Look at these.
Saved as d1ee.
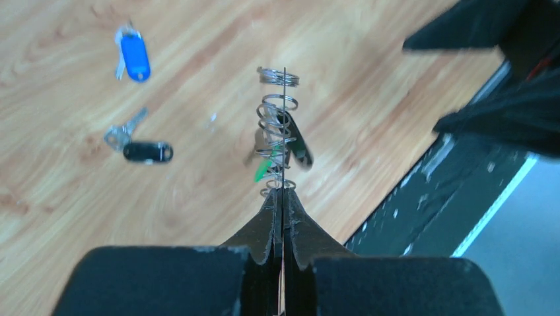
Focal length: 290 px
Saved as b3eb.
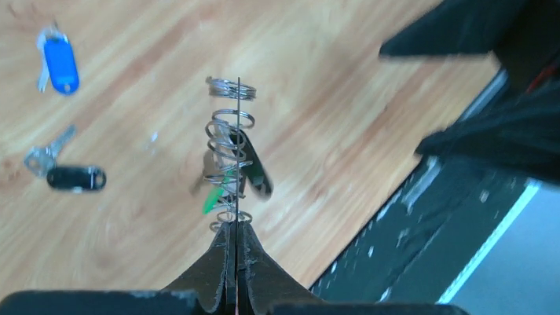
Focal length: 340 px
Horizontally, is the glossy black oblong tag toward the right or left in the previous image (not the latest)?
Left.
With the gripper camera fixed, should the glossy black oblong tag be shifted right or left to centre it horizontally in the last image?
Right.
